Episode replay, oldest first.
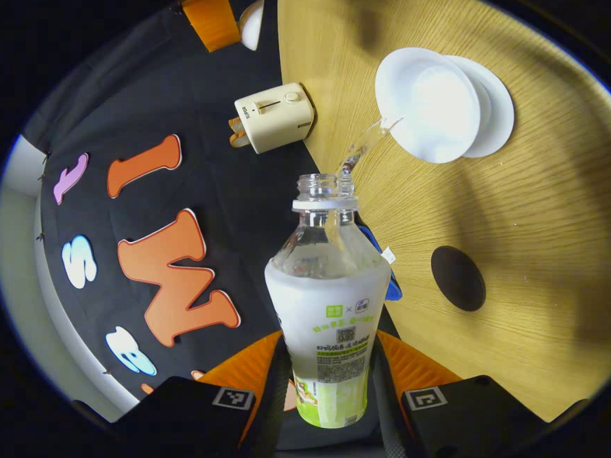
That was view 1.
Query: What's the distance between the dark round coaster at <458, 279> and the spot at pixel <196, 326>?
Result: 22.6 inches
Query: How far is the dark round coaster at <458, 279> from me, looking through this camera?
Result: 8.9 inches
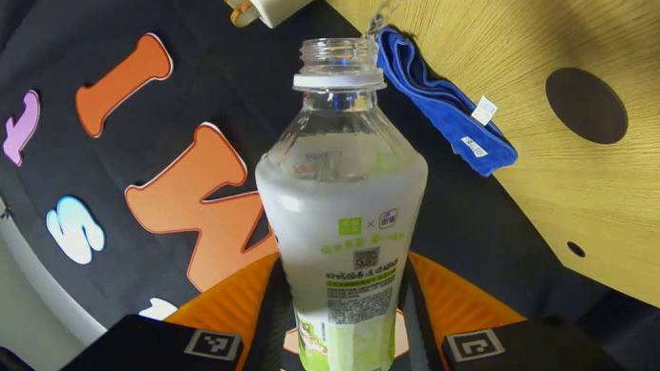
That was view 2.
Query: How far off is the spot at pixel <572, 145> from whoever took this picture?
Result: 11.1 inches
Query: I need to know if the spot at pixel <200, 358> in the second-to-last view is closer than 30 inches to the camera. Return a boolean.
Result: True
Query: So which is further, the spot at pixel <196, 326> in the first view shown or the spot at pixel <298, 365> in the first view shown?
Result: The spot at pixel <196, 326> in the first view shown
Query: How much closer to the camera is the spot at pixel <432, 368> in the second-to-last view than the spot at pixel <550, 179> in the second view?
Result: 12.2 inches
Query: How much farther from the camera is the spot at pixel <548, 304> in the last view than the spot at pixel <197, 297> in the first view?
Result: 3.4 inches
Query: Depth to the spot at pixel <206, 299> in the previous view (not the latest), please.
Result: 19.4 inches
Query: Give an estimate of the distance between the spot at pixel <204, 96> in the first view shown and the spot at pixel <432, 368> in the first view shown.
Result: 29.1 inches
